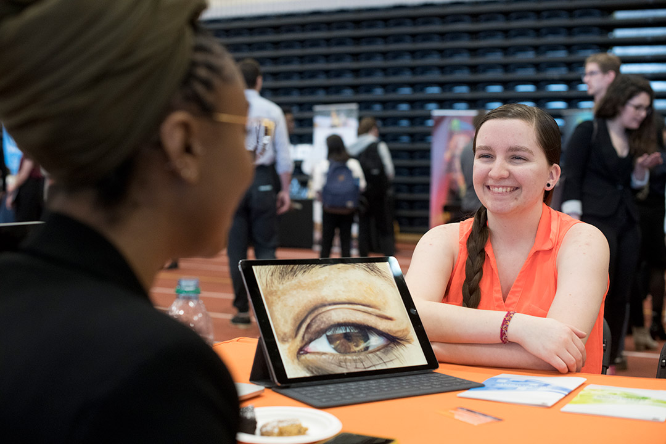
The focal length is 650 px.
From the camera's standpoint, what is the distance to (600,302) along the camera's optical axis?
174 cm

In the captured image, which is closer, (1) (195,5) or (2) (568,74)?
(1) (195,5)

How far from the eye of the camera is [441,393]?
1.31 meters

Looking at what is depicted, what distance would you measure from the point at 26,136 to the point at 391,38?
1065 centimetres

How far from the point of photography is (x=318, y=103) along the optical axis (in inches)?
442

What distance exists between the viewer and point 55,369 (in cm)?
52

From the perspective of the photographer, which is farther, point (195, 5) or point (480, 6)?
point (480, 6)

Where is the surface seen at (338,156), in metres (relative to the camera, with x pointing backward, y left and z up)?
(-6.55, -0.05, 0.66)

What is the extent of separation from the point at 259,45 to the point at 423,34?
3075mm

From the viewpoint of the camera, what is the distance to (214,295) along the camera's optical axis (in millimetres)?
6211

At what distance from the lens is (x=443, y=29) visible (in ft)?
33.8

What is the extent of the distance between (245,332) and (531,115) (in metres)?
3.13

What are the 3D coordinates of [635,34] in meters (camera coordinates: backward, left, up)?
(-9.18, -4.28, 2.65)

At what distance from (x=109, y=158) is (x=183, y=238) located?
13 cm

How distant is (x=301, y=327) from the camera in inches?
54.1

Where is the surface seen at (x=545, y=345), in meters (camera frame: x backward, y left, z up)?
(-1.51, -0.49, -0.29)

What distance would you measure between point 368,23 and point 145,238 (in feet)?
35.8

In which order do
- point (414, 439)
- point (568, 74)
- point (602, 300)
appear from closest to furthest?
point (414, 439) < point (602, 300) < point (568, 74)

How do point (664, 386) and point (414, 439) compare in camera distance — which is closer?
point (414, 439)

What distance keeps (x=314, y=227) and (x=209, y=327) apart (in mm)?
7101

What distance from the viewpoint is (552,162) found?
1.94 metres

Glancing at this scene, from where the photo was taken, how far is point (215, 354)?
60cm

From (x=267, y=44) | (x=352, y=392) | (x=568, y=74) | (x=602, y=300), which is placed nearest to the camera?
(x=352, y=392)
